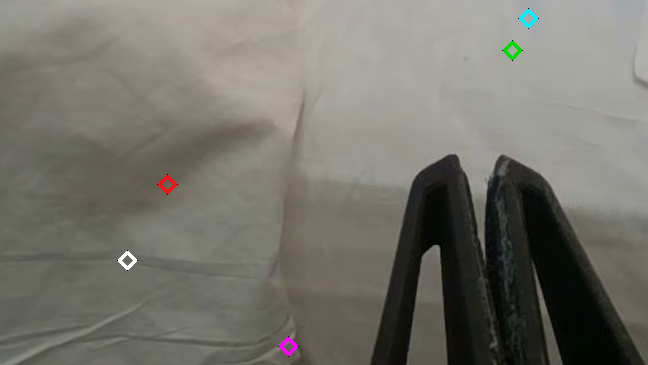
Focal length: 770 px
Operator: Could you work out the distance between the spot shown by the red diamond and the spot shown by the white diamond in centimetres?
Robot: Roughly 4 cm
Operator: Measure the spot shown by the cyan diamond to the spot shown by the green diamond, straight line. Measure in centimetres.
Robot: Roughly 4 cm
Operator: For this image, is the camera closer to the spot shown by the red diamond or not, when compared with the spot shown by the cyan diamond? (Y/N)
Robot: Y
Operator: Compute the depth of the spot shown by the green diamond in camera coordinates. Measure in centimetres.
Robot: Roughly 43 cm
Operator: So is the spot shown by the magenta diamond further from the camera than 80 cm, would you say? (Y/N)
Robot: N
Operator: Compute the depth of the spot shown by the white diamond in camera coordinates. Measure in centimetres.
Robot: Roughly 38 cm
